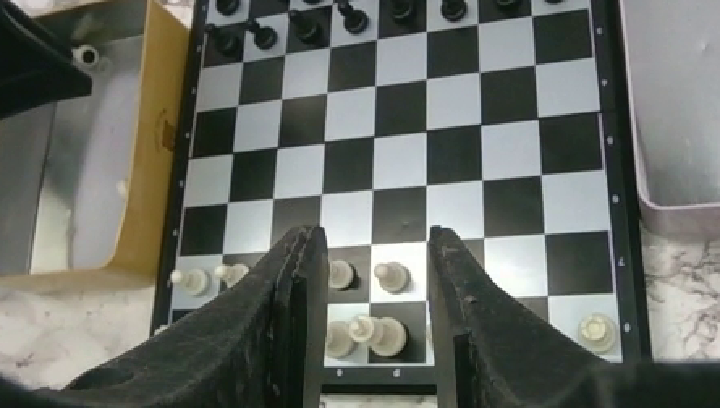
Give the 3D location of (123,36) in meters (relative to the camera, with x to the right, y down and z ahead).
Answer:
(-0.174, -0.124, 0.521)

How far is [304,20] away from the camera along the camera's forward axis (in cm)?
44.0

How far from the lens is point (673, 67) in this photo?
36.4cm

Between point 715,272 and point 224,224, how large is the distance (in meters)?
0.272

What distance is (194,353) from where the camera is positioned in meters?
0.083

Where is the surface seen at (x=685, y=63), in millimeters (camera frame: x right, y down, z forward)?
(175, -75, 362)

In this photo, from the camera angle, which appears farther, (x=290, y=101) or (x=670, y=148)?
(x=290, y=101)

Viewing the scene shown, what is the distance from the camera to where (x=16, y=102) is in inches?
16.49

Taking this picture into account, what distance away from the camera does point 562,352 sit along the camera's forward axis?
0.081 m

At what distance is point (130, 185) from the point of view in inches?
16.67

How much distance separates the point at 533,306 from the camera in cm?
34.7

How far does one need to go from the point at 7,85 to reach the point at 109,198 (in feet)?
0.348

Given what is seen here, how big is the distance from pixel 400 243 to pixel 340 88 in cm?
10.6

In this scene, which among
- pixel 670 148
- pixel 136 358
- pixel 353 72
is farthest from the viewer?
pixel 353 72

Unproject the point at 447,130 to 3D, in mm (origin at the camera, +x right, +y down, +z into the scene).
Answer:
(49, -42, 390)

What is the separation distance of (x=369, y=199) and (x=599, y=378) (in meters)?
0.363

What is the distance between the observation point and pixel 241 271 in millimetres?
407

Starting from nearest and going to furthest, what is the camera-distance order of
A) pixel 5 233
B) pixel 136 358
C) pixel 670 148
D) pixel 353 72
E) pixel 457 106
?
pixel 136 358 → pixel 670 148 → pixel 457 106 → pixel 353 72 → pixel 5 233

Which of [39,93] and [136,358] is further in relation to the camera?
[39,93]

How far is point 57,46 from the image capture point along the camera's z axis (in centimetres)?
45.6

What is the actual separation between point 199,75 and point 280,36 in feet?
0.204

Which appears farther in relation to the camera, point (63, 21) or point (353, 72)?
point (63, 21)

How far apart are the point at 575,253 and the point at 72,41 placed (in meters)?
0.396
